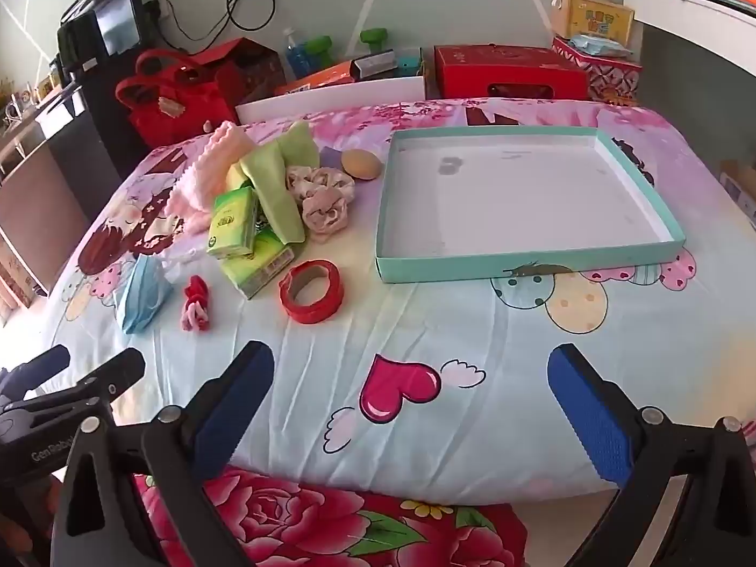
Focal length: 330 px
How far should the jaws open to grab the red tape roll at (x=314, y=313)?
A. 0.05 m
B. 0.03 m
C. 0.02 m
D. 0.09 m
A
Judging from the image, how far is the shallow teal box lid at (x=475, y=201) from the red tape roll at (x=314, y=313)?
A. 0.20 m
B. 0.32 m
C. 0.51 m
A
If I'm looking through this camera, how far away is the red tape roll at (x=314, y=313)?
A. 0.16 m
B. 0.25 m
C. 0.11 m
B
